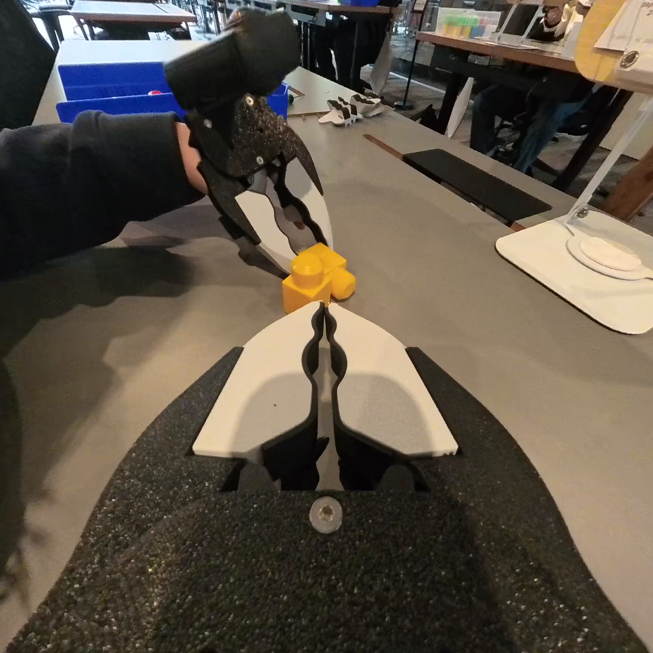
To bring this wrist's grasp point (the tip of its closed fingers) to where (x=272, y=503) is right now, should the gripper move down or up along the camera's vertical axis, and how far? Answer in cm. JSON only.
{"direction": "down", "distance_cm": 4.2}

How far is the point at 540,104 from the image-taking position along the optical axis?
1.535 m

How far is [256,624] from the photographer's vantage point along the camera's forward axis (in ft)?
0.122

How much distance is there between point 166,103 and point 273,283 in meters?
0.276

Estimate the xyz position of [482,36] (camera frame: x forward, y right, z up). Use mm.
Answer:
(1619, 924, 1713)

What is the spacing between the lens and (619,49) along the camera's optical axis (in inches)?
10.33

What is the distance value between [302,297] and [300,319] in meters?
0.118

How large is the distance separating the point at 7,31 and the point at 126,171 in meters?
1.200

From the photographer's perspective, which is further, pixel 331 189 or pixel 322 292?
pixel 331 189

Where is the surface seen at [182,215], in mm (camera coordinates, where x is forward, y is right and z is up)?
(354, -186, 143)

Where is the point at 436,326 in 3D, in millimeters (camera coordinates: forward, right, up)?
(258, 104, 0)

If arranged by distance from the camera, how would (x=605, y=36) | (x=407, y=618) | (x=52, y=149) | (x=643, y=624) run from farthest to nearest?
(x=605, y=36)
(x=52, y=149)
(x=643, y=624)
(x=407, y=618)

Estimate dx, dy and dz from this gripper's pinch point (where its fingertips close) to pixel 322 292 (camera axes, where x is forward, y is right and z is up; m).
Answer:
(0.088, -0.003, 0.019)

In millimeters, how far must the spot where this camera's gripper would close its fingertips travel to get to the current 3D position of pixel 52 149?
263

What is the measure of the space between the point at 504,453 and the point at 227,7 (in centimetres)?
660.5

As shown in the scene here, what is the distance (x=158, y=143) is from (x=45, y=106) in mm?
649

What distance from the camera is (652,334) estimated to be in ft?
0.862

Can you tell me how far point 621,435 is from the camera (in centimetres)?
20.0

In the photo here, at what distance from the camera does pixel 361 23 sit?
2522 mm

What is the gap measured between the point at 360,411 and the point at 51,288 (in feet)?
1.116

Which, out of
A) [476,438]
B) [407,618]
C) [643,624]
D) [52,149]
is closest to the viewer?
[407,618]

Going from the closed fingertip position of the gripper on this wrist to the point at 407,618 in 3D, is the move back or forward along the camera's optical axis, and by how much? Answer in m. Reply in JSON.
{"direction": "back", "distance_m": 0.105}

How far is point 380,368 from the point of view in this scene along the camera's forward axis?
0.086 meters

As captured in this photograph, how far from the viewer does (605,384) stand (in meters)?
0.226

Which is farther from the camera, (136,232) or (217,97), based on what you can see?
(136,232)

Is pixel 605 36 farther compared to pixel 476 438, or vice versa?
pixel 605 36

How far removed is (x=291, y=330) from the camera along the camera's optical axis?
0.104 metres
